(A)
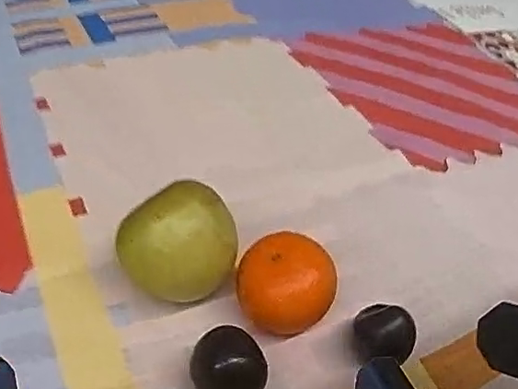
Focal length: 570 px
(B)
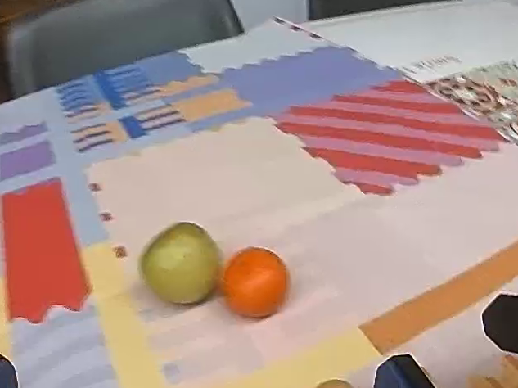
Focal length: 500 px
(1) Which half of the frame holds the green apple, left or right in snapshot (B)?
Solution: left
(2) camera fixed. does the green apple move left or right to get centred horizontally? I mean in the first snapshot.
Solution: right
